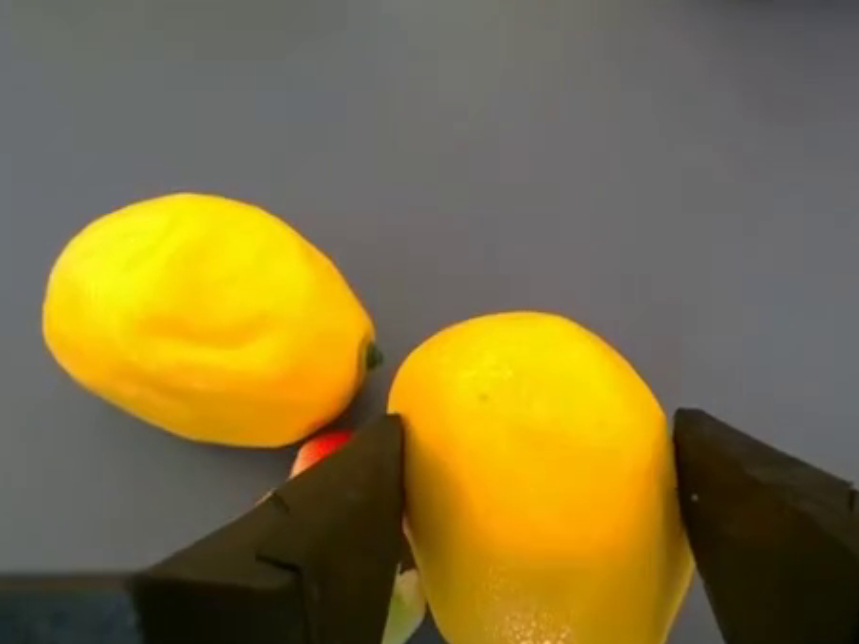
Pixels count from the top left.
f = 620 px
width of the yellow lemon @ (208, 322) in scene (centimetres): 5.8
